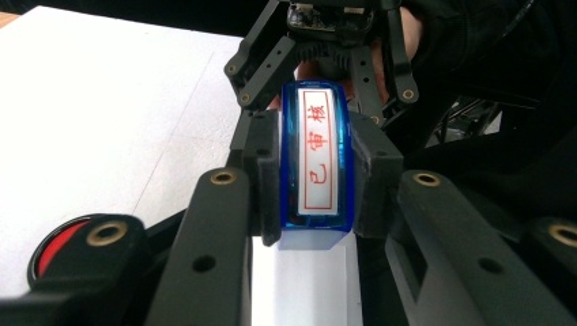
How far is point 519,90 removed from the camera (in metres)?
0.327

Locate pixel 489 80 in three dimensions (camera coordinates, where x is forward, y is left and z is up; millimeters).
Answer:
(327, -227, 92)

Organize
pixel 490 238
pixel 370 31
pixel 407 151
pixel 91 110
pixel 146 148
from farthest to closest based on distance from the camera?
pixel 407 151, pixel 91 110, pixel 146 148, pixel 370 31, pixel 490 238

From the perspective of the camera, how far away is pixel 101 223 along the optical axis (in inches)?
2.55

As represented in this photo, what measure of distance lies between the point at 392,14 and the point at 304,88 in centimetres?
9.4

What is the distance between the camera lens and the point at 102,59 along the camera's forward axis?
1.324 ft

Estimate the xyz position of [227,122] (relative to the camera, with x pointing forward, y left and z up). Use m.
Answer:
(0.347, 0.069, 0.046)

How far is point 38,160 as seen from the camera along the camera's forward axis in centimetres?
28.1

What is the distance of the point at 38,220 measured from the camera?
0.793ft

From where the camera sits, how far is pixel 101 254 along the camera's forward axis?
5.7 cm

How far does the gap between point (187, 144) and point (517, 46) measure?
360 millimetres

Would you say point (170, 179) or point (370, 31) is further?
point (170, 179)

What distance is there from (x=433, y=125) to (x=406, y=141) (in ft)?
0.148

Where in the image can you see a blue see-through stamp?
[316,159]

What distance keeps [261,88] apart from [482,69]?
0.929 ft

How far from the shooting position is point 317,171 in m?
0.098

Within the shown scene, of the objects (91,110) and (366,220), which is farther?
(91,110)

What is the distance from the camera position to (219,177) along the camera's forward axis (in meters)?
0.082
